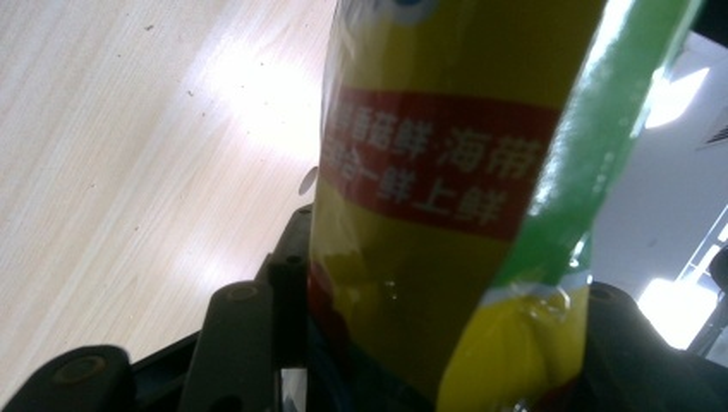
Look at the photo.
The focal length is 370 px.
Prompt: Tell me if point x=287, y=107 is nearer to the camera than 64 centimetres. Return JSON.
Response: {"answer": true}

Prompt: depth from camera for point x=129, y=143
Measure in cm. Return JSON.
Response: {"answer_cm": 21.7}

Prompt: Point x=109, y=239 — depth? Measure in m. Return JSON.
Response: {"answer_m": 0.238}

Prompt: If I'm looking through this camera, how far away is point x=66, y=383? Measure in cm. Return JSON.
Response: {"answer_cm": 5.4}

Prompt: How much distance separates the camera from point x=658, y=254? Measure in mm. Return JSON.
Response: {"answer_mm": 3215}

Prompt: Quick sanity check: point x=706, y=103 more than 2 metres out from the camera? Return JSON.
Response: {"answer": true}

